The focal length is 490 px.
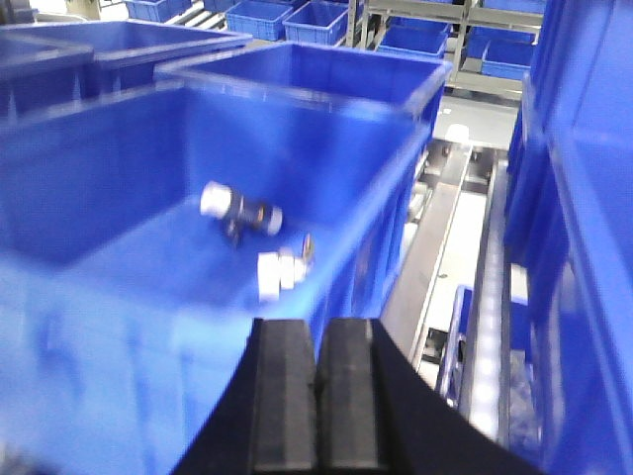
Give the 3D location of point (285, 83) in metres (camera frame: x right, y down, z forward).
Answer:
(-0.061, -0.275, 0.983)

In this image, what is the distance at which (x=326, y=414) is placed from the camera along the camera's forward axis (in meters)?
0.085

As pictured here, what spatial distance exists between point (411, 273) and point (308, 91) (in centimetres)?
60.3

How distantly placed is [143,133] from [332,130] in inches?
8.45

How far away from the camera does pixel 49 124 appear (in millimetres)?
443

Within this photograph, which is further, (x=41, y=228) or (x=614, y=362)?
(x=41, y=228)

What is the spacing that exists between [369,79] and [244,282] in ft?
1.954

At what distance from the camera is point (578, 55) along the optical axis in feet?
1.560

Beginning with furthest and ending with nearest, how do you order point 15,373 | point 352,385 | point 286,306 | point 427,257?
1. point 427,257
2. point 15,373
3. point 286,306
4. point 352,385

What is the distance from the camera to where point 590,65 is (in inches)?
18.76

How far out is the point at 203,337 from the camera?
19.1 cm

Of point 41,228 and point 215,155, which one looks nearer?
point 41,228

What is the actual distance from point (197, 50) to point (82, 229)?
492 millimetres

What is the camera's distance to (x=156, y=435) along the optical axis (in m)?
0.238

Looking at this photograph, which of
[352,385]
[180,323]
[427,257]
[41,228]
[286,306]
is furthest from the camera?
[427,257]

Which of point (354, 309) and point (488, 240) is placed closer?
point (354, 309)

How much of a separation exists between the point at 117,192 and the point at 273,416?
510 millimetres

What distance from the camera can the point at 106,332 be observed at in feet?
0.689

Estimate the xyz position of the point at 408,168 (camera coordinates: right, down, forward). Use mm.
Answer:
(85, -48, 448)

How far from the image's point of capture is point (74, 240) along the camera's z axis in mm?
502

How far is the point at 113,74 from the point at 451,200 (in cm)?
51.1

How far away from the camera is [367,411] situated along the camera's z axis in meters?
0.083

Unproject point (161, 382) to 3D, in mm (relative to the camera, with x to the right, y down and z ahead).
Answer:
(-67, 70, 215)
